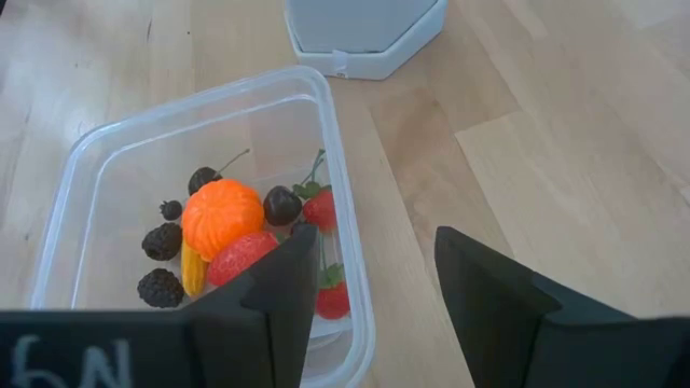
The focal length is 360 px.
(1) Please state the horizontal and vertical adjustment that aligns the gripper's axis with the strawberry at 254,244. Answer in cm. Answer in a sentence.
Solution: The in-plane displacement from the gripper axis to the strawberry at 254,244 amounts to 5.8 cm left and 3.5 cm down.
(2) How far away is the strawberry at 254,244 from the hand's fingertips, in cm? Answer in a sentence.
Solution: The strawberry at 254,244 lies roughly 9.8 cm from the fingertips.
